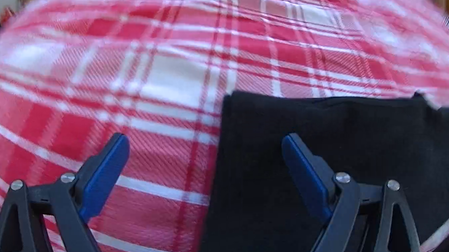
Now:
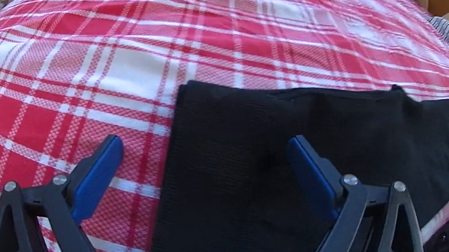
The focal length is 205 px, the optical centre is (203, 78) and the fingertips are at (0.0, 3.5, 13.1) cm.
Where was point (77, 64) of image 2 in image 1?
[114, 70]
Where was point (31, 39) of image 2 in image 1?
[61, 43]
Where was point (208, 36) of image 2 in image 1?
[244, 42]
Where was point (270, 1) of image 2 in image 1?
[299, 5]
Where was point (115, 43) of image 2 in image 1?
[153, 49]
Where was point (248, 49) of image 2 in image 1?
[283, 56]
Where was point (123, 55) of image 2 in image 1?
[162, 62]
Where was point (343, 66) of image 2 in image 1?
[370, 72]
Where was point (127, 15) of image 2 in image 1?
[160, 19]
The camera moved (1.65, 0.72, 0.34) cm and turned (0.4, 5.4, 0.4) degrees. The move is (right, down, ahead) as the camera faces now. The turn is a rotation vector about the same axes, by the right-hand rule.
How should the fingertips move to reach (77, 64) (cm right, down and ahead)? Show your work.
Match in image 1: (114, 70)
Lens distortion: too large to triangulate
Estimated depth ≈ 14.4 cm
Right of the camera ≈ -10.3 cm
Down from the camera ≈ -1.2 cm
Offset = (right, down, depth) - fingertips = (-10.3, -1.2, 14.4) - (0.0, 3.5, 13.1) = (-10.3, -4.7, 1.3) cm
Is that point where the fingertips would close? no
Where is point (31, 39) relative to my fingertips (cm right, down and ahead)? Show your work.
Match in image 1: (61, 43)
Lens distortion: too large to triangulate
Estimated depth ≈ 15.8 cm
Right of the camera ≈ -18.5 cm
Down from the camera ≈ -4.2 cm
Offset = (right, down, depth) - fingertips = (-18.5, -4.2, 15.8) - (0.0, 3.5, 13.1) = (-18.5, -7.7, 2.7) cm
Is that point where the fingertips would close? no
